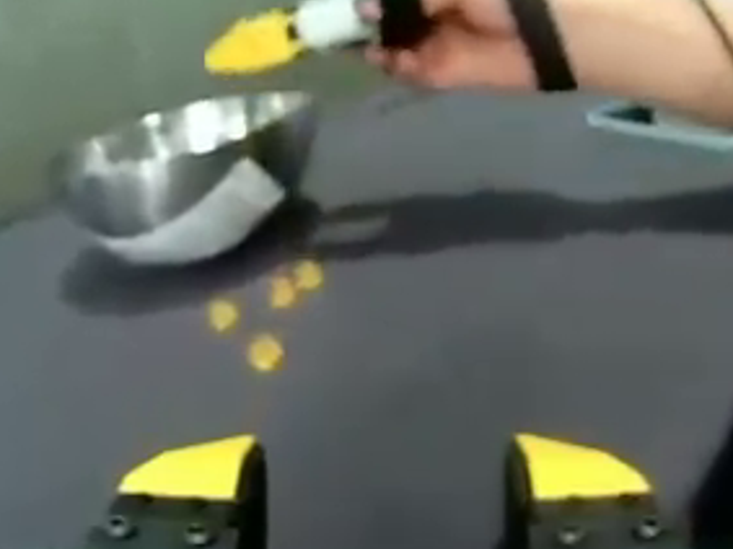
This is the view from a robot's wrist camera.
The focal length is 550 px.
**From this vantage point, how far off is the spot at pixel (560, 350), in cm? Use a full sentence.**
Relative to the camera, the spot at pixel (560, 350) sits at a depth of 21.8 centimeters.

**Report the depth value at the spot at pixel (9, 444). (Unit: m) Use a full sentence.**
The range from the camera to the spot at pixel (9, 444) is 0.216 meters.

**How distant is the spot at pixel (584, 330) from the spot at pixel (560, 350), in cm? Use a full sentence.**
A string stretched from the spot at pixel (560, 350) to the spot at pixel (584, 330) would measure 1.8 centimeters.

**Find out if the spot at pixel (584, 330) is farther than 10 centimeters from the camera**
Yes

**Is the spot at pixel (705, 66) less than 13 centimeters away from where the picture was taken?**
No

